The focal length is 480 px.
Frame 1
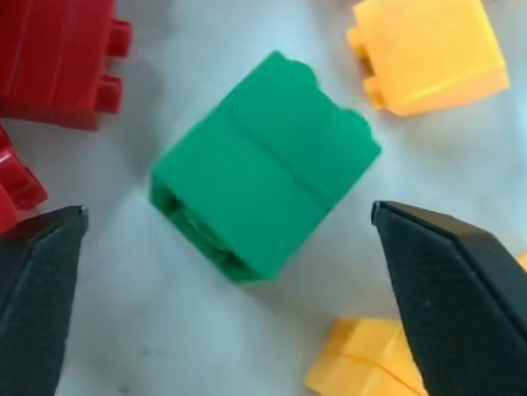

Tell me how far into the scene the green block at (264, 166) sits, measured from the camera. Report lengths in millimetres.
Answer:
~102 mm.
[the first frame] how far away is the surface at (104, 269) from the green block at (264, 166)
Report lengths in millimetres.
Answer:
~45 mm.
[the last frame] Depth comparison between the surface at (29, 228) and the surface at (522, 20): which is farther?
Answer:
The surface at (522, 20).
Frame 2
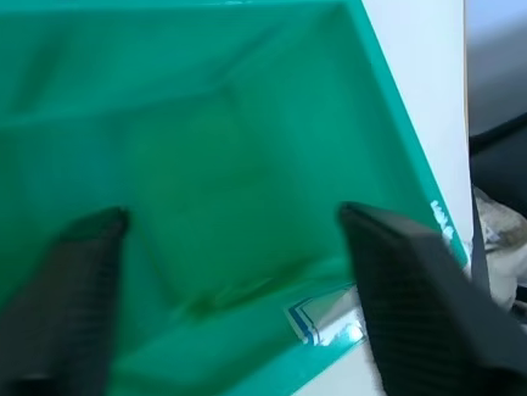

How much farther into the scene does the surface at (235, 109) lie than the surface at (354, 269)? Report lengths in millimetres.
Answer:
~125 mm.
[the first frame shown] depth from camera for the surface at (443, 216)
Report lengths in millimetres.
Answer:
~93 mm.
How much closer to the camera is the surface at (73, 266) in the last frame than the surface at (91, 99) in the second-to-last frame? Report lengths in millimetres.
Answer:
30 mm.
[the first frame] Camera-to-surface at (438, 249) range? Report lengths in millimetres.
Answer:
~81 mm.
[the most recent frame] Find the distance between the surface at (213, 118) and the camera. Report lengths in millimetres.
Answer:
~217 mm.
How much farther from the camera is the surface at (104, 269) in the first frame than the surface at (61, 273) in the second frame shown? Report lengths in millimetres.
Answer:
42 mm.
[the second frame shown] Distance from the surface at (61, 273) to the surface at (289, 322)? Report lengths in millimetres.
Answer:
~100 mm.
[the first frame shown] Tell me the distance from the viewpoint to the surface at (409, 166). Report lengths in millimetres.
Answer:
~136 mm.
